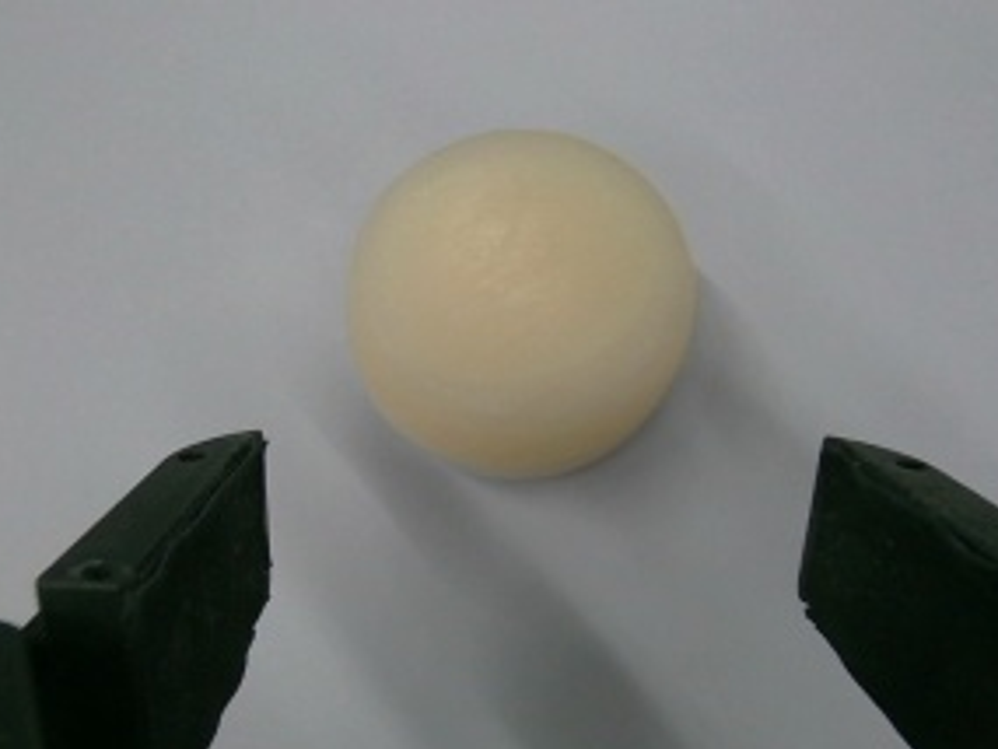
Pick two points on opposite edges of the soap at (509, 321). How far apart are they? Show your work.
Real size ~ 6.6 cm
Edges: (442, 456), (596, 149)
Size in pixels = sqrt((596 - 442)**2 + (456 - 149)**2) = 343 px
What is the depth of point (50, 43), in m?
0.207
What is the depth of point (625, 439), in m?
0.144
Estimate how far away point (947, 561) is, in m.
0.073
